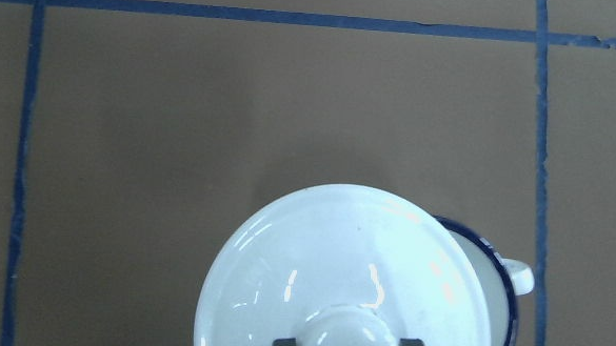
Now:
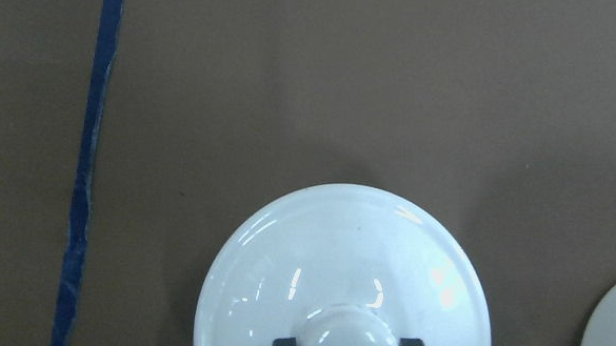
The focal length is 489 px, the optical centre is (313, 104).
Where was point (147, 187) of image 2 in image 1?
[56, 172]
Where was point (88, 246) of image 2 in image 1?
[20, 209]
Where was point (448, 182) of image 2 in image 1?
[240, 163]
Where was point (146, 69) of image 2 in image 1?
[53, 101]
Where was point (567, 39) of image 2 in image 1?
[315, 74]
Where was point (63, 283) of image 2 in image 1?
[6, 231]
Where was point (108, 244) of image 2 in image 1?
[33, 207]
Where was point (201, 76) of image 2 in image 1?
[88, 103]
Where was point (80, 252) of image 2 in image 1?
[15, 213]
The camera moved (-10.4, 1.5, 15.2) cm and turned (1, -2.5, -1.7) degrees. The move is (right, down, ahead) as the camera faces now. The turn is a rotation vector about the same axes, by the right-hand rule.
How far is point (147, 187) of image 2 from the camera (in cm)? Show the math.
In image 1: (56, 172)
Lens distortion: small
With the camera's turn undone = (56, 172) rotated by (-1, 2.5, 1.7) degrees = (80, 172)
Shift in x = 80 - 147 = -67 px
Pixels from centre = 80 - 313 = -233 px
Depth = (focal length * move right - pixels from centre * move ahead) / shift = (489 * (-10.4) - (-233) * 15.2) / (-67) = (-5085.6 - (-3541.6)) / (-67) = -1544 / (-67) = 23.0 cm
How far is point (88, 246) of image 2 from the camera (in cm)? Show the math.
In image 1: (20, 209)
Lens distortion: small
With the camera's turn undone = (20, 209) rotated by (-1, 2.5, 1.7) degrees = (44, 207)
Shift in x = 44 - 88 = -44 px
Pixels from centre = 44 - 313 = -269 px
Depth = (focal length * move right - pixels from centre * move ahead) / shift = (489 * (-10.4) - (-269) * 15.2) / (-44) = (-5085.6 - (-4088.8)) / (-44) = -996.8 / (-44) = 22.7 cm
